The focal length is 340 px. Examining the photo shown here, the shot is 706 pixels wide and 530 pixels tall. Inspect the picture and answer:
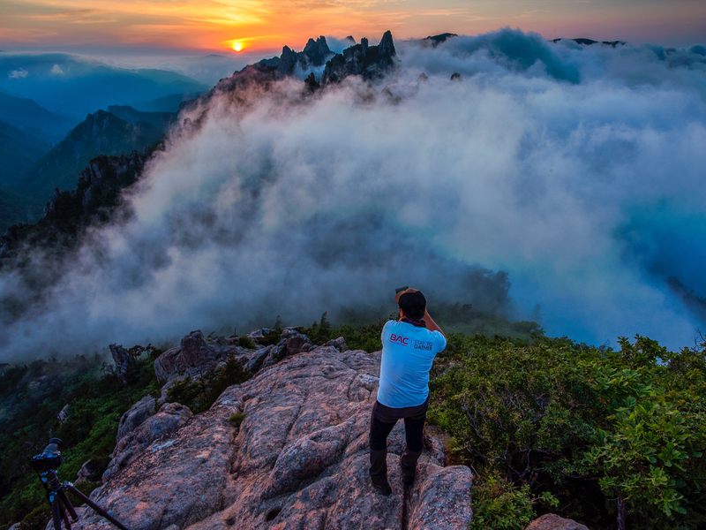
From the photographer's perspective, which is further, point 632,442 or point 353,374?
point 353,374

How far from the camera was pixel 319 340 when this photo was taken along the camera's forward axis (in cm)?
4044

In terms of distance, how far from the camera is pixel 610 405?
6.89 m

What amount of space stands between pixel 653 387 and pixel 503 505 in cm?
425

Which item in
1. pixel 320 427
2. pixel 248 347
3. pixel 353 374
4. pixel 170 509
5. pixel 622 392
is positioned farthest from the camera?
pixel 248 347

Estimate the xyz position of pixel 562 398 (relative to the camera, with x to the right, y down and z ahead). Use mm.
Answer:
(4749, 3085, 7327)

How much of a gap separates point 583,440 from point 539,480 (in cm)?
136

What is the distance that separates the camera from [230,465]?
41.4 ft

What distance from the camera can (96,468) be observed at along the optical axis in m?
27.6

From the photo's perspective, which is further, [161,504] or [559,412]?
[161,504]

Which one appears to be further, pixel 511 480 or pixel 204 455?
pixel 204 455

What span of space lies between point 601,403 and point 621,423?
55.5 inches

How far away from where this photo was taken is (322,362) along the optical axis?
21.5 m

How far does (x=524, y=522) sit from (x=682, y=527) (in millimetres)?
2226

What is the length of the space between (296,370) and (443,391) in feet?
36.7

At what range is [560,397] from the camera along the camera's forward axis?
7333 mm

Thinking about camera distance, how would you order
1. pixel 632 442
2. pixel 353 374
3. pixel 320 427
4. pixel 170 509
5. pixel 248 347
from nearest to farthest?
pixel 632 442
pixel 170 509
pixel 320 427
pixel 353 374
pixel 248 347

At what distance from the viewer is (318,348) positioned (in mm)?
27111

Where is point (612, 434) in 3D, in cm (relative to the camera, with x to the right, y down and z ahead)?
(498, 329, 615)

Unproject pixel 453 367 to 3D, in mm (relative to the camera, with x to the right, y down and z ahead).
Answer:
(4170, 4331, 13638)

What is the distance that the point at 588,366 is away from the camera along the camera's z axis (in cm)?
756

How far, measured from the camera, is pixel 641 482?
4.93 meters

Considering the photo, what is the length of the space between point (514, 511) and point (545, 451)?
1789mm
